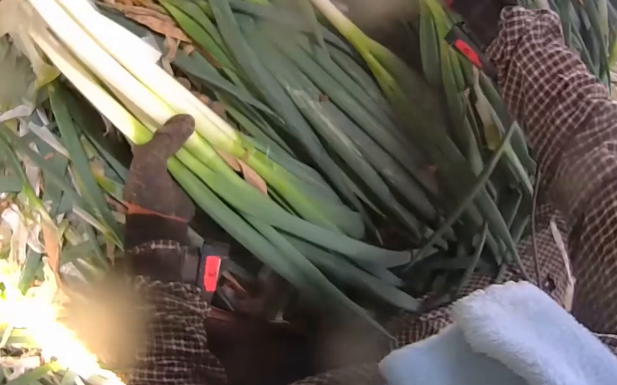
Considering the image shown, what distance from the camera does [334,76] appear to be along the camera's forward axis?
46.7 cm

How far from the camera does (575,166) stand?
0.813 ft

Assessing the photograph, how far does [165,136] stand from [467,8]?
0.317 m

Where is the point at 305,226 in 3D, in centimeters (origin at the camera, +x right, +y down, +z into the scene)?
(-0.4, 3.9, 43.1)

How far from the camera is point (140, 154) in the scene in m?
0.341

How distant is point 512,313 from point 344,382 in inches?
8.27

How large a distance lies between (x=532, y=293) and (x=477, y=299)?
35 mm

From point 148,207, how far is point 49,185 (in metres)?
0.364

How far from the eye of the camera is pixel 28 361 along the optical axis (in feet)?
1.979

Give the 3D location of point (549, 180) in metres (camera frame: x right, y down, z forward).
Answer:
(0.220, -0.004, 0.303)

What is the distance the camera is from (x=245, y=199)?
0.395 metres

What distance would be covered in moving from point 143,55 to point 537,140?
14.72 inches

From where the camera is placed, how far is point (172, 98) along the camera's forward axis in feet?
1.131

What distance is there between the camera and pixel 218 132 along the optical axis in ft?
1.230

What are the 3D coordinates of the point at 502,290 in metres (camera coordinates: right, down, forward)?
(0.118, 0.062, 0.210)

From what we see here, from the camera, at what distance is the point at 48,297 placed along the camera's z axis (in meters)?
0.590

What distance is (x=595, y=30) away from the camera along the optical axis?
0.546m
